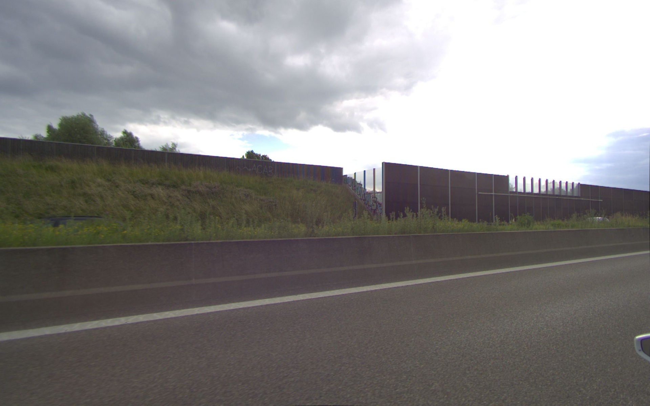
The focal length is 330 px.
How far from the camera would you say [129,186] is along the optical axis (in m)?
28.4

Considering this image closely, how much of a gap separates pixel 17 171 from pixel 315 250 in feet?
103

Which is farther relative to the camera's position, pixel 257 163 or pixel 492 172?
pixel 492 172

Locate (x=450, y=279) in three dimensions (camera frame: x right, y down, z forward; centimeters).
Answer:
(261, 152, 709)

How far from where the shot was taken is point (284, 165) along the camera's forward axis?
41.0 m

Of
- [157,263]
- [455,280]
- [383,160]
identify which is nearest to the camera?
[157,263]

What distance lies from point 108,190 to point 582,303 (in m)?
31.0

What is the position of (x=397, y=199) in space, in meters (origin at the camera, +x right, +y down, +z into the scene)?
(7.50, -0.63, 35.53)

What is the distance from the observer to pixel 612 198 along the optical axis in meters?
63.1

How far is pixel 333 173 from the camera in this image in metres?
44.5

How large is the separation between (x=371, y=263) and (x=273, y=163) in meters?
34.2

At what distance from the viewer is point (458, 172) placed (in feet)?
133

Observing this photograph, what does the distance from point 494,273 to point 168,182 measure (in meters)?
30.0

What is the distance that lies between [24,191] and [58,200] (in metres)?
2.62

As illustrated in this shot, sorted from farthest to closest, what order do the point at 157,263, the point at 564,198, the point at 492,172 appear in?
1. the point at 564,198
2. the point at 492,172
3. the point at 157,263

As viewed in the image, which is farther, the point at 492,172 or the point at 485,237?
the point at 492,172

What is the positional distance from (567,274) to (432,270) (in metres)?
3.14

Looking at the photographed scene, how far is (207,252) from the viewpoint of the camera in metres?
5.69

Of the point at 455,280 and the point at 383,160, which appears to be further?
the point at 383,160

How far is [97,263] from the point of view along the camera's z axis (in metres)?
4.89

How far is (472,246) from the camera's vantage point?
30.4ft

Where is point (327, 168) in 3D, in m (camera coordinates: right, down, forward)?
(-0.04, -4.62, 44.03)

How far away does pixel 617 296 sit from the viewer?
233 inches
